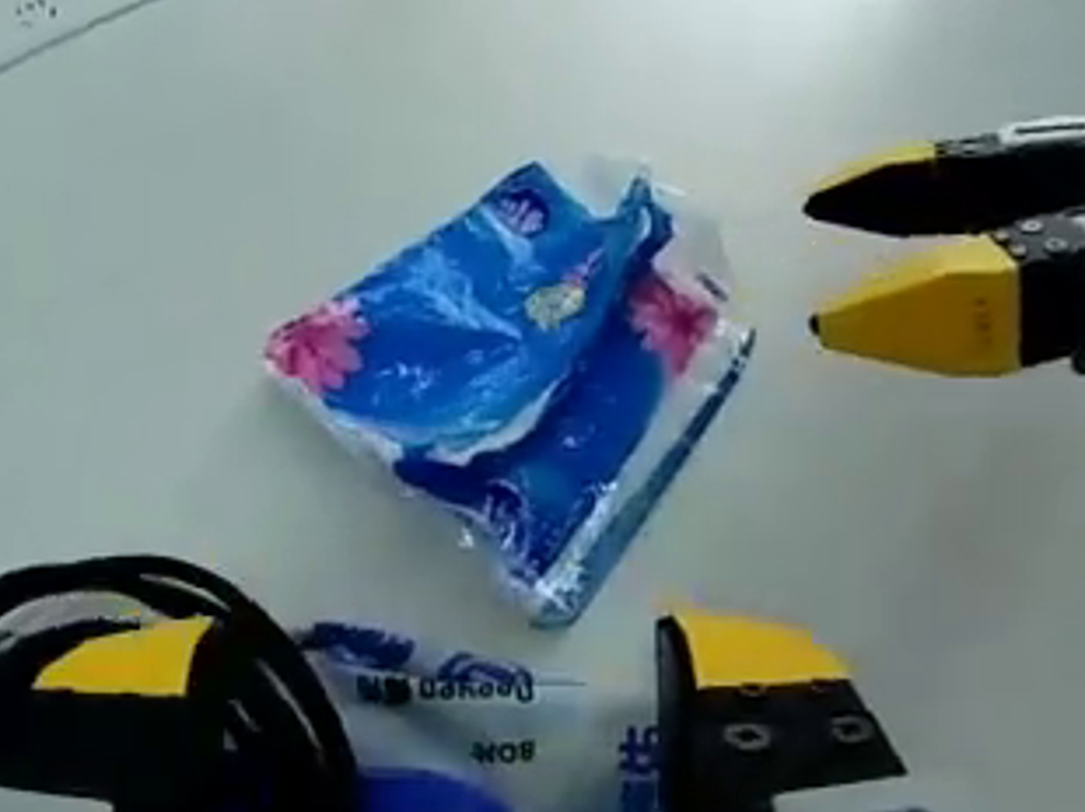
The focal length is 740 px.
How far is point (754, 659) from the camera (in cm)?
8.9
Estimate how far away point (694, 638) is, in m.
0.10
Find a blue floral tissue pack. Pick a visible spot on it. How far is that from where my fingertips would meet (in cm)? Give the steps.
Where the fingertips would meet: at (428, 583), depth ≈ 12.4 cm
Blue floral tissue pack: at (533, 362), depth ≈ 20.3 cm
Forward = object depth - fingertip depth = 20.3 - 12.4 = 7.9 cm
Right of the fingertips ≈ 2.8 cm
Down from the fingertips ≈ -3.3 cm
Straight-line distance = √(forward² + right² + down²) = √(7.9² + 2.8² + (-3.3)²) = 9.0 cm
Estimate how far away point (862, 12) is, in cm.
45.4
